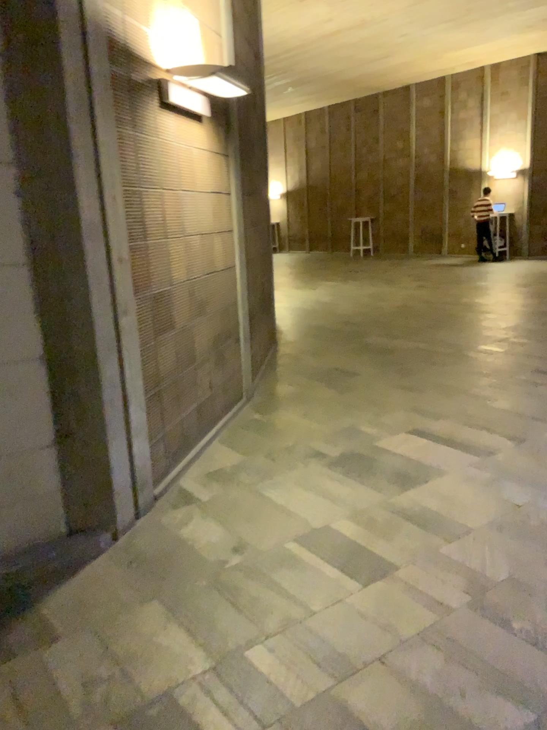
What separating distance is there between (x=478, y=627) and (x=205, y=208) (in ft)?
9.35

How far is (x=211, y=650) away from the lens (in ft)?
6.68

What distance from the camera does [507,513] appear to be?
2842mm

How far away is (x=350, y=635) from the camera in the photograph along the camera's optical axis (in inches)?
81.7

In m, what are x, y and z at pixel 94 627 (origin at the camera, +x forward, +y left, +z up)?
(2.19, 0.64, -0.97)

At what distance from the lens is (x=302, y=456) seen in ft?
12.0

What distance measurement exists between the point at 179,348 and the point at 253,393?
1.53m

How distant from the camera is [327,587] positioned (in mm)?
2355

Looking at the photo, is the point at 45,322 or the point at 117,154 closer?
the point at 45,322

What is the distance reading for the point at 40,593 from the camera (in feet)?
7.90

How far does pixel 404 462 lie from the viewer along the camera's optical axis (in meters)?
3.49

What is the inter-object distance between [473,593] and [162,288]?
205 cm

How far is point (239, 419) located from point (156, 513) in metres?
1.45

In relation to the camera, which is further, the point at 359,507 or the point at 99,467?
the point at 359,507

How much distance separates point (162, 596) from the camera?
2.35 metres

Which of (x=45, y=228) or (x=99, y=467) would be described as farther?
(x=99, y=467)

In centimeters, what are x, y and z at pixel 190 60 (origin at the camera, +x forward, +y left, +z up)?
(360, 48, 175)

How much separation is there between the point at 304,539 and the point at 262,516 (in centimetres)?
30

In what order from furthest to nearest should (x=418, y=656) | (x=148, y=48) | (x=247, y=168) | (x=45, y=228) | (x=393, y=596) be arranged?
(x=247, y=168), (x=148, y=48), (x=45, y=228), (x=393, y=596), (x=418, y=656)

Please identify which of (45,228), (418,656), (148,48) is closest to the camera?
(418,656)

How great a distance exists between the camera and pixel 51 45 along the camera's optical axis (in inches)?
92.6

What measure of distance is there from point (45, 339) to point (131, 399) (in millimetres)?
536

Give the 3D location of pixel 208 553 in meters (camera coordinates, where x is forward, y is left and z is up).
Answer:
(2.64, 0.28, -0.85)
